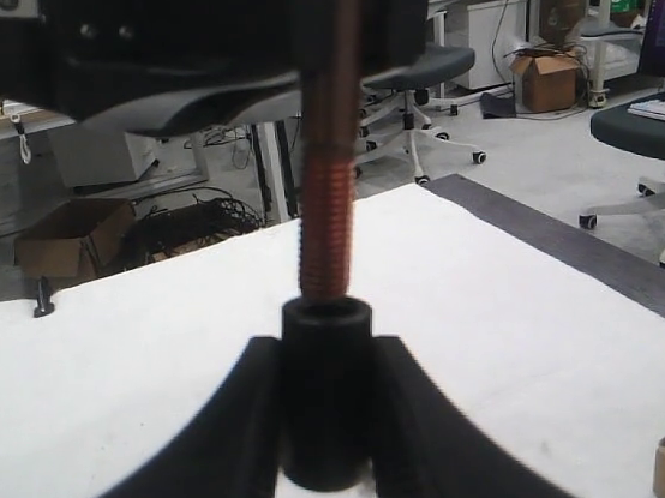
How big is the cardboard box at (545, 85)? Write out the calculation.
Physical size: about 28.8 cm
Edges: (545, 57), (545, 111)
Size in the image = 111 - 57 = 54 px
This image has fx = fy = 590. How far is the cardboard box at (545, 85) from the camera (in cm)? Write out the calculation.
Depth = focal length * physical size / size in the image = 590 * 28.8 / 54 = 314.7 cm
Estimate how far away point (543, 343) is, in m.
0.523
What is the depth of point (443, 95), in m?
3.635
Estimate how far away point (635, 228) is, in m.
2.073
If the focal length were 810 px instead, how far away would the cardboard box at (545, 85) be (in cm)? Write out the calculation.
Depth = focal length * physical size / size in the image = 810 * 28.8 / 54 = 432.0 cm
